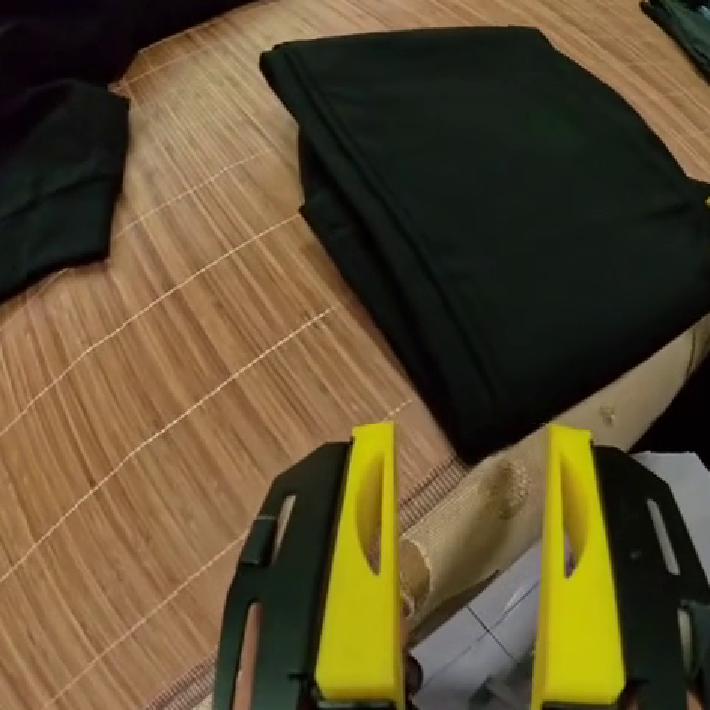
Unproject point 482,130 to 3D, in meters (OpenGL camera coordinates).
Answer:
(0.076, 0.154, -0.261)

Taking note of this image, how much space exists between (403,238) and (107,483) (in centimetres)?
20.0

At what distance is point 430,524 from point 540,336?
113 mm

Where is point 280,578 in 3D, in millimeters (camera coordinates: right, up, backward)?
(-16, -42, -76)

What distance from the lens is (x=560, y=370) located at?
205 millimetres

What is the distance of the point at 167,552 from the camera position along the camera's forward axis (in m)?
0.192

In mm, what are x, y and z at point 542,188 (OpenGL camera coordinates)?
(113, 112, -249)

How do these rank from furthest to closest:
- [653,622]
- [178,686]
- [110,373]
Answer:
[110,373] → [178,686] → [653,622]

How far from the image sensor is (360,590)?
71 millimetres

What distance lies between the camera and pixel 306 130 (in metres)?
0.241

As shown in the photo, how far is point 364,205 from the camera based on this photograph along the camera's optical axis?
0.222 meters

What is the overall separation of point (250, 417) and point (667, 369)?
0.290m

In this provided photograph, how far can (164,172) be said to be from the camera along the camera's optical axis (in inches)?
11.50

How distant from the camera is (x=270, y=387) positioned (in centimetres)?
22.7

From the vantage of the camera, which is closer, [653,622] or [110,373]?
[653,622]

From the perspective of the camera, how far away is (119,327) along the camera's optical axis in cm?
24.3

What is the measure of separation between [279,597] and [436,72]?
33.1 centimetres

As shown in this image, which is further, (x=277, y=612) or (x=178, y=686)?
(x=178, y=686)

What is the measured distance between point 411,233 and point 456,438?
4.20 inches

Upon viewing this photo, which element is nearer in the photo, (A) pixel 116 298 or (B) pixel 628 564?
(B) pixel 628 564

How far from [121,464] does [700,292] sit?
381 millimetres

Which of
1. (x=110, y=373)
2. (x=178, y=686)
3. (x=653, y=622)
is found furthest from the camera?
(x=110, y=373)

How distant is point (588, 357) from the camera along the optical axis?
21.0 cm
